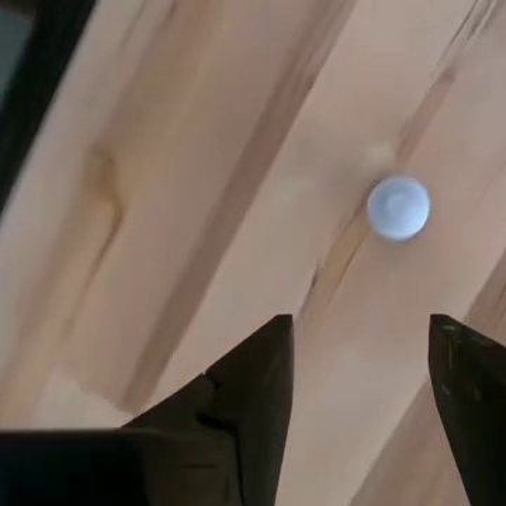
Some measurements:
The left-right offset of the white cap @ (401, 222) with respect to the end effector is 13 mm right.
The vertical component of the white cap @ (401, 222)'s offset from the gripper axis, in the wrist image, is 18 mm up.
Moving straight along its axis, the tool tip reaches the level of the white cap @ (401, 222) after 32 mm.
